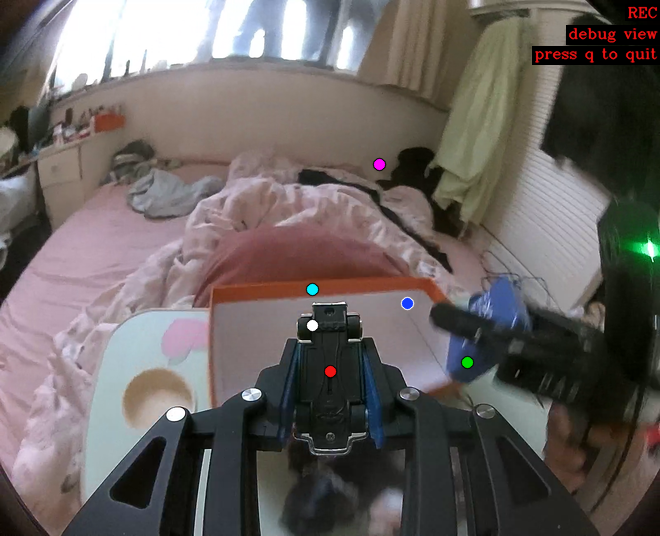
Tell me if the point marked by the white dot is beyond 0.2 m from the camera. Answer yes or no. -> No.
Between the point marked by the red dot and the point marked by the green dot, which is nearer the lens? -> The point marked by the red dot.
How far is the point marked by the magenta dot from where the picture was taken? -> About 1.299 m.
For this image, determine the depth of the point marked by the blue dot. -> About 0.276 m.
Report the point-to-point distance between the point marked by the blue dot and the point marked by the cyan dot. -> About 0.112 m.
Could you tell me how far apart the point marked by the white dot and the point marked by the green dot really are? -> About 0.094 m.
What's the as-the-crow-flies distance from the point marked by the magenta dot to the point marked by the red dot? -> About 1.413 m.
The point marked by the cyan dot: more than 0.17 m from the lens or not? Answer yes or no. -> Yes.
